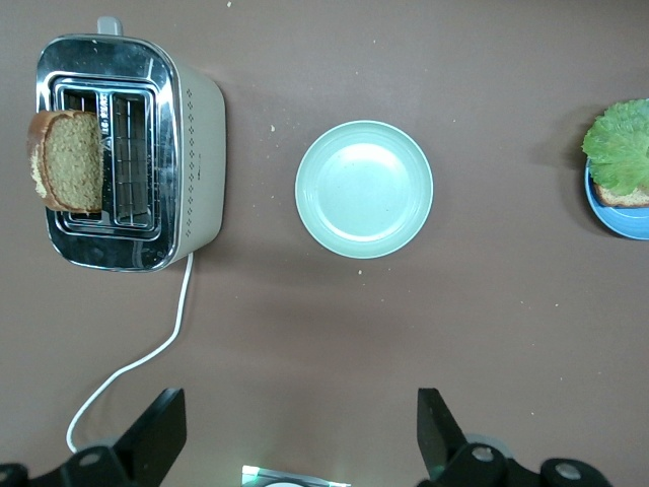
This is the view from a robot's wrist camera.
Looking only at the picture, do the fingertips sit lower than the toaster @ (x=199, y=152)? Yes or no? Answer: yes
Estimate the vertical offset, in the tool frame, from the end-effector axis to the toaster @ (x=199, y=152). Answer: 5.9 inches up
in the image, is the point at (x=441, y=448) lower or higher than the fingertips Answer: lower
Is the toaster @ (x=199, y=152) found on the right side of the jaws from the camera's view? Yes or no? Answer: no
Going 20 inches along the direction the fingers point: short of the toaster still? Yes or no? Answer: no
